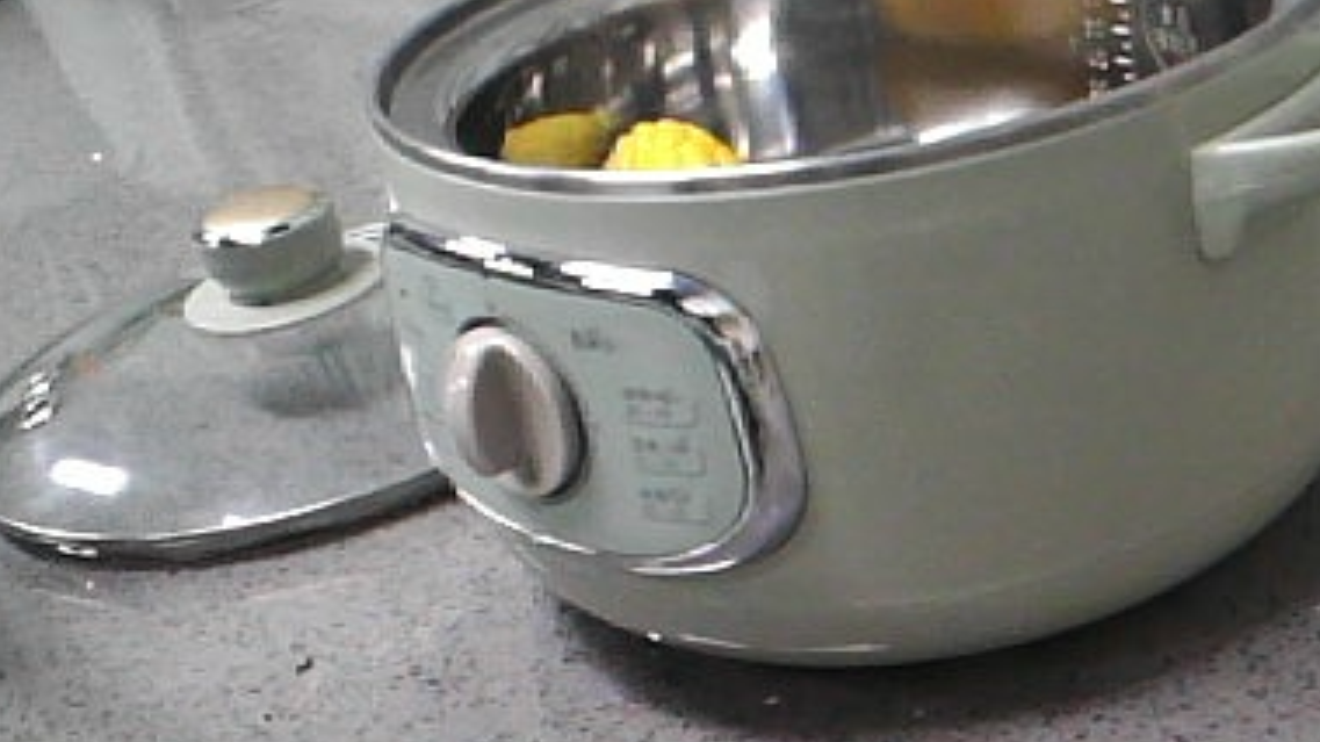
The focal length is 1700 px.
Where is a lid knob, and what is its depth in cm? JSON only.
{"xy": [269, 238], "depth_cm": 56.2}
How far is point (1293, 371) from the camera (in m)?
0.386
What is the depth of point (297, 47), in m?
0.972
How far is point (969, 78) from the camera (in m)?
0.520
